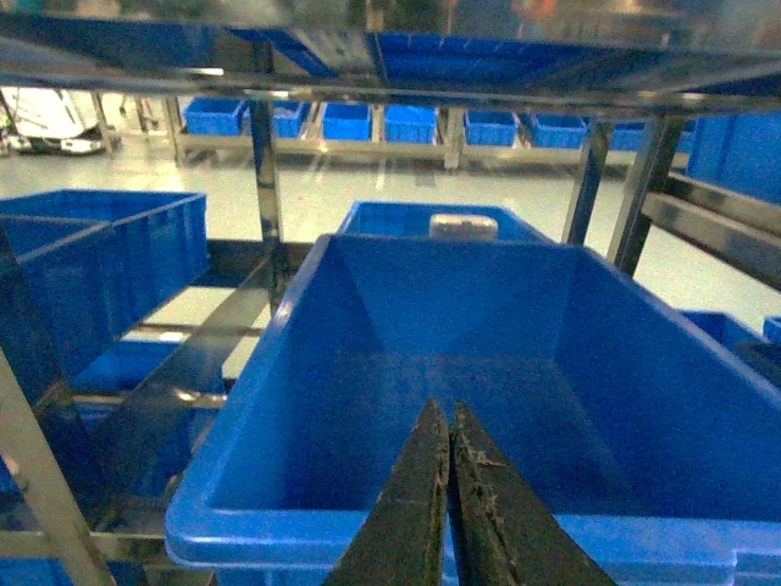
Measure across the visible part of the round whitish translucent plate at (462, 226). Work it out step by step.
Actual span ≈ 13.2 cm
Opposite edges: (429, 226), (498, 228)
Apparent span = sqrt((498 - 429)^2 + (228 - 226)^2) = 69 px
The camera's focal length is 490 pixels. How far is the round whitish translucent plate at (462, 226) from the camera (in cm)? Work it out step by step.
Distance = focal length * actual span / apparent span = 490 * 13.2 / 69 = 93.7 cm
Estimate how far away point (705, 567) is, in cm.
19.3
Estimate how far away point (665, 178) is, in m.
0.94
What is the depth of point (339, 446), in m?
0.51
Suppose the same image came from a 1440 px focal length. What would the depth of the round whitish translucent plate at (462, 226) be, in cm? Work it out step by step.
Distance = focal length * actual span / apparent span = 1440 * 13.2 / 69 = 275.5 cm
